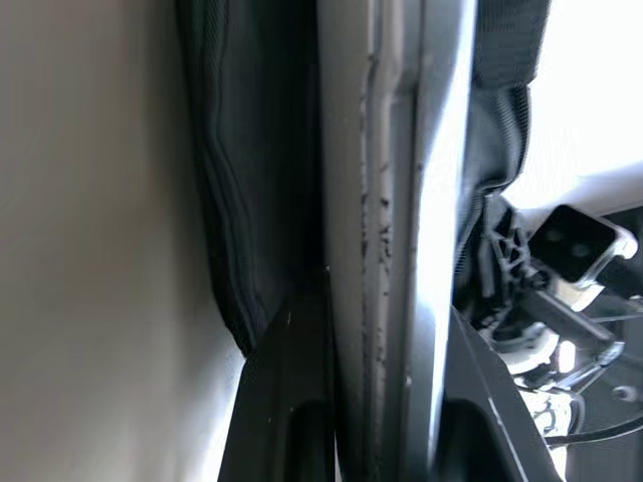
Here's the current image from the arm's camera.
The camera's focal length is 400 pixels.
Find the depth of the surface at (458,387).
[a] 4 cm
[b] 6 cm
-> b
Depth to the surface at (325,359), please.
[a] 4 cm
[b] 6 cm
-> b
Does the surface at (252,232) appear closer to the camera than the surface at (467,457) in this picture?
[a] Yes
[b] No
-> b
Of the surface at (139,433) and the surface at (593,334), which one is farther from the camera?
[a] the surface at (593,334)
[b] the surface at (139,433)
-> a
